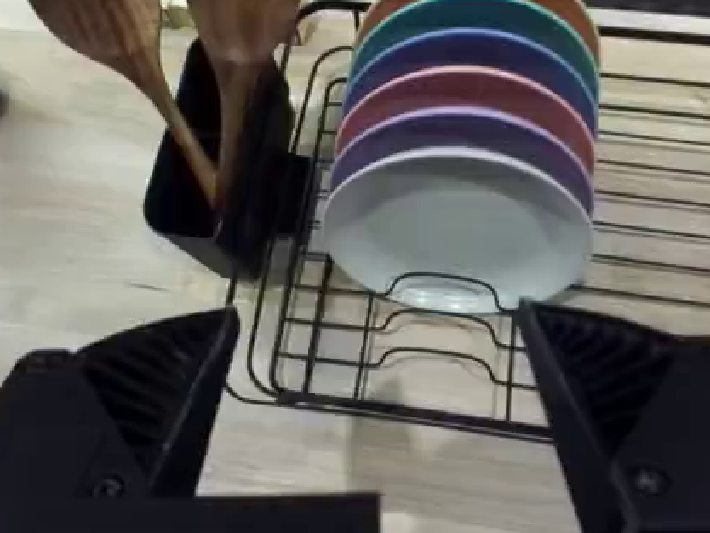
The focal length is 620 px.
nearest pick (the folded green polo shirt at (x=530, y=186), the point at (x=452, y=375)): Not in the image.
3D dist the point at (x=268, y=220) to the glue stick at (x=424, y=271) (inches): Not in view.
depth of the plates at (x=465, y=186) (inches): 15.1
